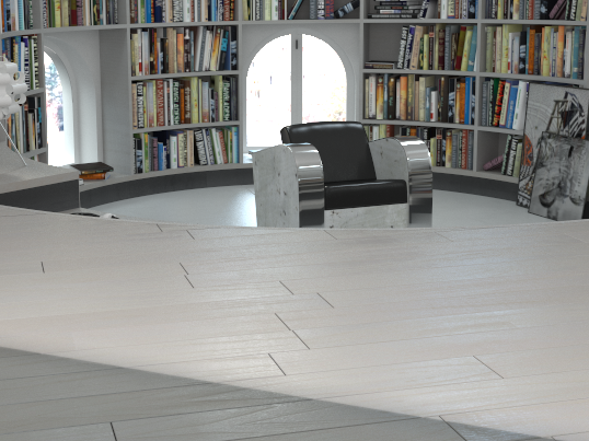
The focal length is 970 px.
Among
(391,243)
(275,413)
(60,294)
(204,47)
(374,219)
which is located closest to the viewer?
(275,413)

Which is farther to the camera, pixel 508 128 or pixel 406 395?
pixel 508 128

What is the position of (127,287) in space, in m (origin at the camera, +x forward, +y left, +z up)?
(2.66, 0.46, -0.18)

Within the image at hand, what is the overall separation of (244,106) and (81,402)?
20.4 feet

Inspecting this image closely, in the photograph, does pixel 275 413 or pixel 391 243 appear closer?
pixel 275 413

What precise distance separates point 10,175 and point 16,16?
1948mm

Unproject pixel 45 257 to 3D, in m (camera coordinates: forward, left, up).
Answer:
(2.94, 0.76, -0.12)

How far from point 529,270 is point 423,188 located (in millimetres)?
2691

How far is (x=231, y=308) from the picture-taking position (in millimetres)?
2493

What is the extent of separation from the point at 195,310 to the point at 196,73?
5.02m

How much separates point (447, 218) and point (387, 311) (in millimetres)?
4138

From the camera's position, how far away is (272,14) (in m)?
7.44

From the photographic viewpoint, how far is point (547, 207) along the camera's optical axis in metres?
6.55

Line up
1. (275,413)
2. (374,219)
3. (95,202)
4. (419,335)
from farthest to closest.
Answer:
(95,202), (374,219), (419,335), (275,413)

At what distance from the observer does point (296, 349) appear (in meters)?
2.21

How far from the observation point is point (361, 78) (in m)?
7.48

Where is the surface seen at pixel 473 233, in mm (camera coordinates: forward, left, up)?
(3272, -587, -41)

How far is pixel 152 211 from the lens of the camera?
6698mm

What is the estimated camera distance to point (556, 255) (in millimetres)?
3013

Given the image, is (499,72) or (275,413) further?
(499,72)

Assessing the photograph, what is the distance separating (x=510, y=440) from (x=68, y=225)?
77.8 inches

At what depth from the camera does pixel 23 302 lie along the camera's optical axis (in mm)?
2516

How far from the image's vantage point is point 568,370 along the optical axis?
83.6 inches
